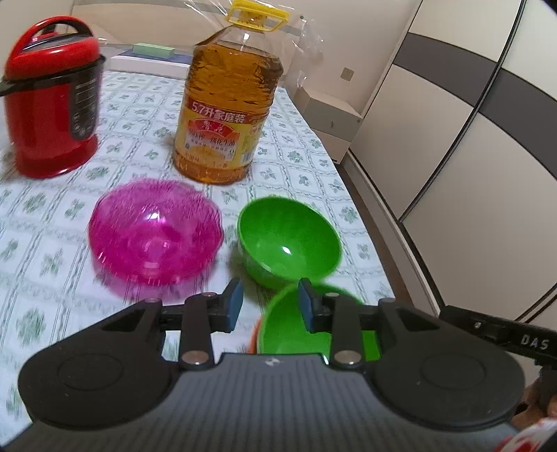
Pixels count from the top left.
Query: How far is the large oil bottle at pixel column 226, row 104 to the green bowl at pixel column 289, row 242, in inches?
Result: Roughly 9.7 in.
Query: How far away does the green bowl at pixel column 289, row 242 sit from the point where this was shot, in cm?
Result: Roughly 40.7 cm.
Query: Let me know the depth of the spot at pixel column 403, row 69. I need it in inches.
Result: Roughly 55.7 in.
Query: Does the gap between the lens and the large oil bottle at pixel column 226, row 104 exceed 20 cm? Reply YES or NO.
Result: YES.
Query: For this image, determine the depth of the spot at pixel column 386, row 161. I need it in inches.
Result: Roughly 62.1 in.
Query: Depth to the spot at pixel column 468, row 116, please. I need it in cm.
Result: Roughly 95.2 cm.
